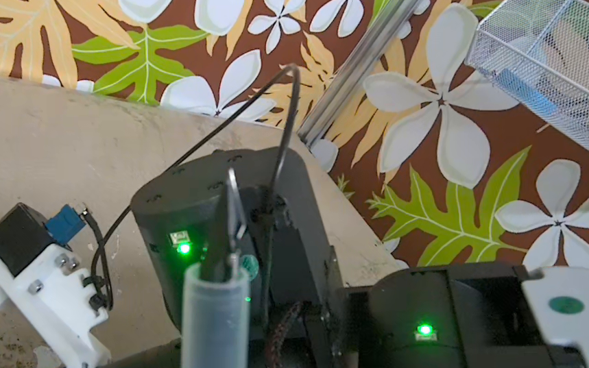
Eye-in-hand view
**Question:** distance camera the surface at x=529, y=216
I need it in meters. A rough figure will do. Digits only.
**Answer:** 0.70

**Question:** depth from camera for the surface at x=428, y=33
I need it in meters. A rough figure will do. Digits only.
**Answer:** 0.81

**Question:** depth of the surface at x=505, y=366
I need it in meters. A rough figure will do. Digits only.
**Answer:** 0.16

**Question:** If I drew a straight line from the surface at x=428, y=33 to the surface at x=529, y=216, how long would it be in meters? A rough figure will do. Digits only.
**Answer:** 0.31

